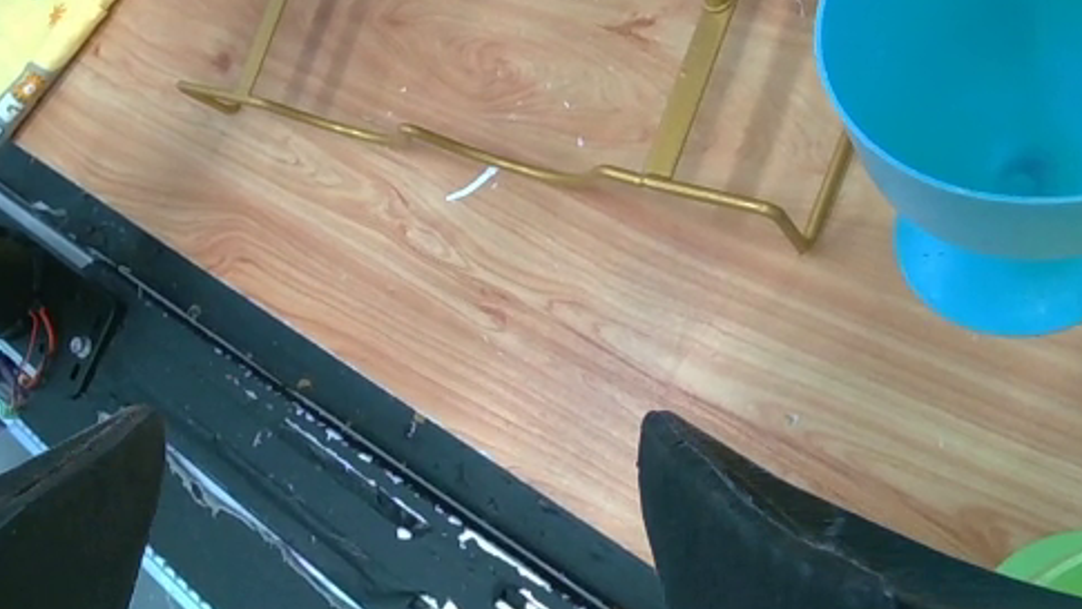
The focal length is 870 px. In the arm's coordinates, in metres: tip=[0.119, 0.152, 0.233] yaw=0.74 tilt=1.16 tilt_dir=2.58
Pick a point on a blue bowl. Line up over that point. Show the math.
Blue bowl: at (984, 34)
Where the gripper would land: (715, 478)
Offset right in the picture: about 0.101 m
Offset up in the picture: about 0.106 m
Picture right, in the arm's axes = (cos(yaw), sin(yaw)) = (cos(0.74), sin(0.74)) = (0.738, 0.674)
Picture up, in the arm's axes = (-sin(yaw), cos(yaw)) = (-0.674, 0.738)
Move = offset right * picture right + offset up * picture up = 0.101 * (0.738, 0.674) + 0.106 * (-0.674, 0.738) = (0.003, 0.146) m
New position = tip + move = (0.119, 0.152) + (0.003, 0.146) = (0.122, 0.298) m
Length of the move = sqrt(0.003^2 + 0.146^2) = 0.146 m
Lined up already (within 0.02 m)? 0.146 >= 0.02, so no
